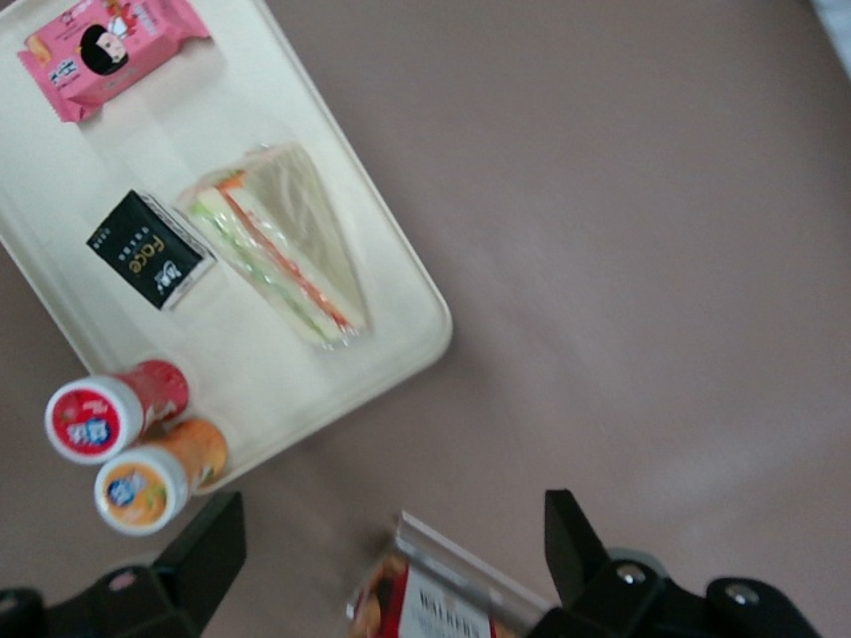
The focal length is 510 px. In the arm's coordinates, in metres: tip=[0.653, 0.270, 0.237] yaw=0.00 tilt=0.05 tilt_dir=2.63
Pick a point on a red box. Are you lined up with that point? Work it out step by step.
Red box: at (426, 605)
Going straight down, the gripper lands at: (435, 357)
Gap right in the picture: about -0.007 m
Gap up in the picture: about -0.165 m
Picture right, in the arm's axes = (cos(yaw), sin(yaw)) = (cos(0.00), sin(0.00)) = (1.000, 0.000)
Picture up, in the arm's axes = (-sin(yaw), cos(yaw)) = (0.000, 1.000)
Move = gap right * picture right + gap up * picture up = -0.007 * (1.000, 0.000) + (-0.165) * (0.000, 1.000) = (-0.007, -0.165) m
New position = tip + move = (0.653, 0.270) + (-0.007, -0.165) = (0.646, 0.105) m
Length of the move = sqrt((-0.007)^2 + (-0.165)^2) = 0.165 m
Lined up (within 0.02 m)? 0.165 >= 0.02, so no
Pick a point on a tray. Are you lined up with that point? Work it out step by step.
Tray: at (406, 340)
Going straight down, the gripper lands at: (435, 357)
Gap right in the picture: about -0.022 m
Gap up in the picture: about 0.013 m
Picture right, in the arm's axes = (cos(yaw), sin(yaw)) = (cos(0.00), sin(0.00)) = (1.000, 0.000)
Picture up, in the arm's axes = (-sin(yaw), cos(yaw)) = (0.000, 1.000)
Move = gap right * picture right + gap up * picture up = -0.022 * (1.000, 0.000) + 0.013 * (0.000, 1.000) = (-0.022, 0.013) m
New position = tip + move = (0.653, 0.270) + (-0.022, 0.013) = (0.631, 0.283) m
Length of the move = sqrt((-0.022)^2 + 0.013^2) = 0.026 m
Lined up (within 0.02 m)? 0.026 >= 0.02, so no
